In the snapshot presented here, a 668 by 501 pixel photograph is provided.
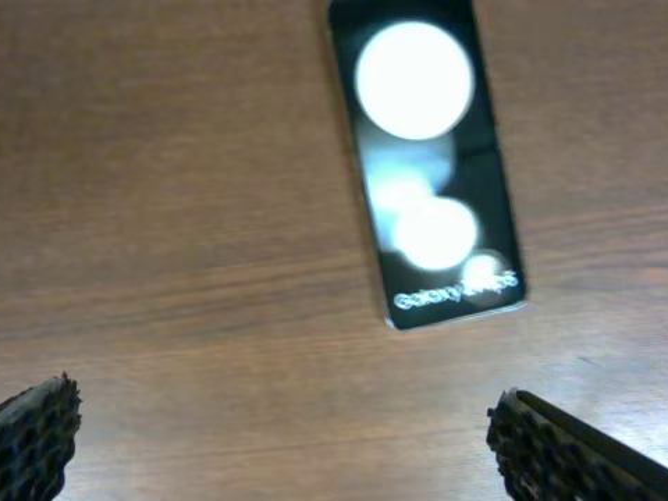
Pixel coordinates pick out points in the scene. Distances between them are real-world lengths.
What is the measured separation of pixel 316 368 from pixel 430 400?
0.060 metres

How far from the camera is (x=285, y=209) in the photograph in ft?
0.731

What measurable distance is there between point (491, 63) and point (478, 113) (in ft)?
0.097

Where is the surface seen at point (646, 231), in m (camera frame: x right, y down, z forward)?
(0.158, -0.009, 0.242)

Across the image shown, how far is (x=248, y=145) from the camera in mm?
221

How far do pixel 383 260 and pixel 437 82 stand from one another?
0.090 metres

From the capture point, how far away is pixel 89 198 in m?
0.213

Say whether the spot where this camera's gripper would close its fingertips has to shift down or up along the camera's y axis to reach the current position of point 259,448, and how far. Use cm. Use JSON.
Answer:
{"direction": "down", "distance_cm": 6.5}

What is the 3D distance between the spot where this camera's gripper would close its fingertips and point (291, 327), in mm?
130

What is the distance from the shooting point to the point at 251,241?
221mm

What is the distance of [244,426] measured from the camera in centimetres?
22.2

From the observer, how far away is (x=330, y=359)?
0.741ft

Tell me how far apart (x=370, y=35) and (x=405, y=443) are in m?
0.202

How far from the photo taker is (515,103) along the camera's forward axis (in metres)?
0.235

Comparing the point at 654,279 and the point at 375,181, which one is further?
the point at 654,279

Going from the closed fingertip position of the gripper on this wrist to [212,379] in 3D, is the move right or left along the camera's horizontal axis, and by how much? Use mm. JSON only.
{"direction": "left", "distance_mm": 51}

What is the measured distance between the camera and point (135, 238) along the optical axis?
21.5cm

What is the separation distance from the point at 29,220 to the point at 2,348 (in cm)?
6.5

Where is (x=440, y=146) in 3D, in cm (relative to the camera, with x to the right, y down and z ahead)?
(5.1, -5.0, 22.4)

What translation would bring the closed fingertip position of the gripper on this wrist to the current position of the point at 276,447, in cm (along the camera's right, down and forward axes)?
(-2.0, 6.5, 12.9)

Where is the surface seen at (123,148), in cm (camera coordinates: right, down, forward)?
(-10.4, -5.0, 21.4)

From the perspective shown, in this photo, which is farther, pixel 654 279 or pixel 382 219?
pixel 654 279

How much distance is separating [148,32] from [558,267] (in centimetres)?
23.7

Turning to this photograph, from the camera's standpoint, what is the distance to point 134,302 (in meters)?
0.215
